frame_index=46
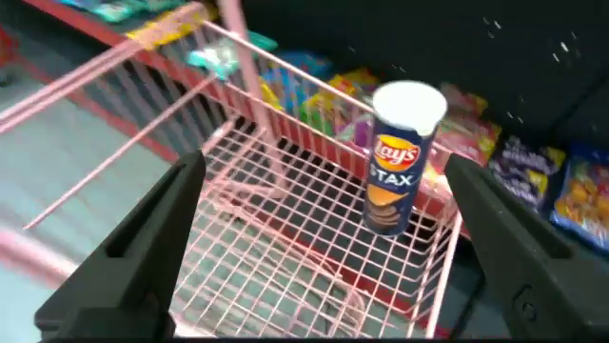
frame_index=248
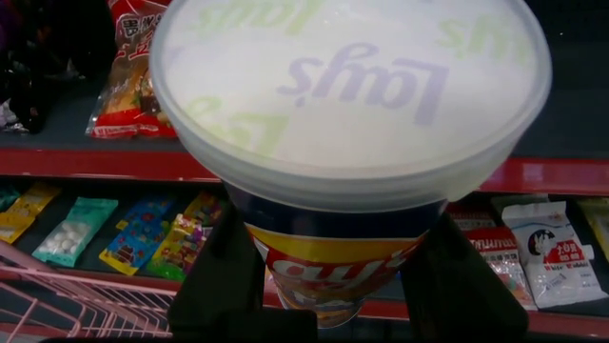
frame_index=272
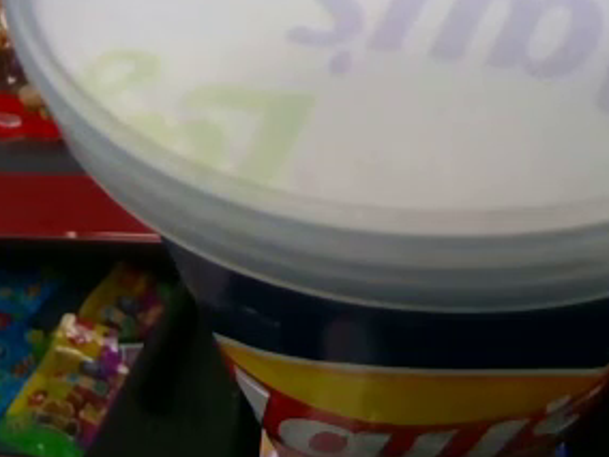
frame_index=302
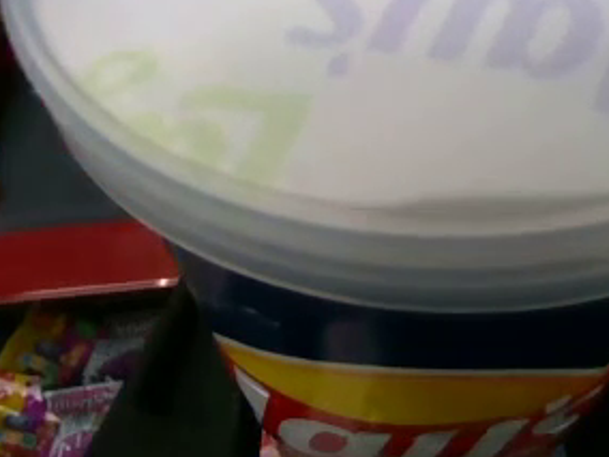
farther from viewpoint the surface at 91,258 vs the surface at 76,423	the surface at 76,423
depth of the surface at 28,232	381 mm
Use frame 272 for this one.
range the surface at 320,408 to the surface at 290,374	6 mm
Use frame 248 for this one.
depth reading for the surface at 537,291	626 mm
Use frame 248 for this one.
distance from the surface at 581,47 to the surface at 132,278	1016 mm
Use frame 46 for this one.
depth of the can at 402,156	320 mm
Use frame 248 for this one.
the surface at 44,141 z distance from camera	468 mm
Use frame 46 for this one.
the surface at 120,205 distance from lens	1102 mm
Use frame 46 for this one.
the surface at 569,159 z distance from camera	633 mm
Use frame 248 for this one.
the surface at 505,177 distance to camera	338 mm
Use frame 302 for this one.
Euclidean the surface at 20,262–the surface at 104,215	55 mm
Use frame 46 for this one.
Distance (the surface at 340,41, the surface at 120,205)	936 mm
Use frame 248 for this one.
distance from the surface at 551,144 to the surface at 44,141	692 mm
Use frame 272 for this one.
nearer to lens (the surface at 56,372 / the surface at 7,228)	the surface at 7,228
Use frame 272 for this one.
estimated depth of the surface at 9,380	829 mm
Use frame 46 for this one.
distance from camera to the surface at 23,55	1515 mm
